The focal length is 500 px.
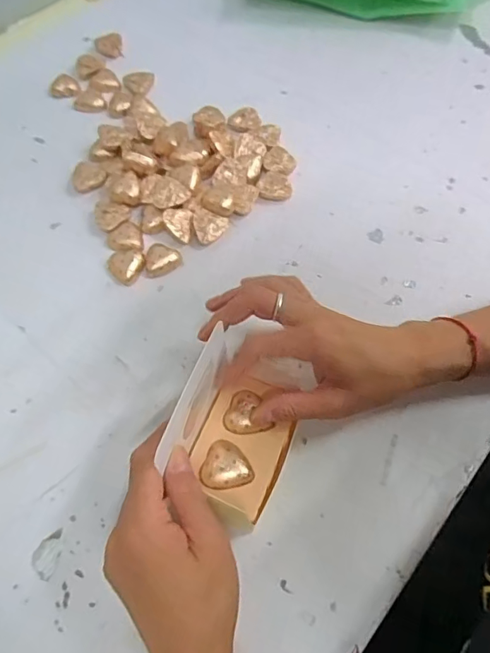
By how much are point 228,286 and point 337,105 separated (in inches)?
10.55

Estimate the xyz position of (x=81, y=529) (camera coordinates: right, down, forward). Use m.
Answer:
(-0.112, 0.140, 0.341)

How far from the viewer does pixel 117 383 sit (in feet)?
1.287

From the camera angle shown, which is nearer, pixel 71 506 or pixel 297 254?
pixel 71 506

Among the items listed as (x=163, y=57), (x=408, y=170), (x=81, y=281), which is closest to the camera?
(x=81, y=281)

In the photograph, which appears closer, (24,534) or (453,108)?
(24,534)

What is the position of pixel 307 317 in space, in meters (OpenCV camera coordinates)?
(0.041, -0.006, 0.321)

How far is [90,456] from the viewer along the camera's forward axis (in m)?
0.364

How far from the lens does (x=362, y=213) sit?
0.480 meters

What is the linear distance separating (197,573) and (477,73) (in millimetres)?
606

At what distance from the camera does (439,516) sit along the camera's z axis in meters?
0.348

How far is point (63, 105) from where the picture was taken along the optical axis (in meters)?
0.551

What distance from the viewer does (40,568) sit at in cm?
32.9

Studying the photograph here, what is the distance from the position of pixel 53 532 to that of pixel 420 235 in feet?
1.292

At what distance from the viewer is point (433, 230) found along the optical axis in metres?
0.471

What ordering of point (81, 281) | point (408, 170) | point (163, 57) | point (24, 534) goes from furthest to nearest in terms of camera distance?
point (163, 57)
point (408, 170)
point (81, 281)
point (24, 534)

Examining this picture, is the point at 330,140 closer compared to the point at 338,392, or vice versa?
the point at 338,392

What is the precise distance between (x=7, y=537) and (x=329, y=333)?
25.7 cm

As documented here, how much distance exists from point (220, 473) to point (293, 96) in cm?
43.0

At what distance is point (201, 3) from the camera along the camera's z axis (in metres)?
0.625

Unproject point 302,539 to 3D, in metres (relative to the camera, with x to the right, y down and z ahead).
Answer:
(0.040, 0.147, 0.344)

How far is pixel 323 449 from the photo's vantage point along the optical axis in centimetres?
37.1

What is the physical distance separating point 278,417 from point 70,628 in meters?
0.186
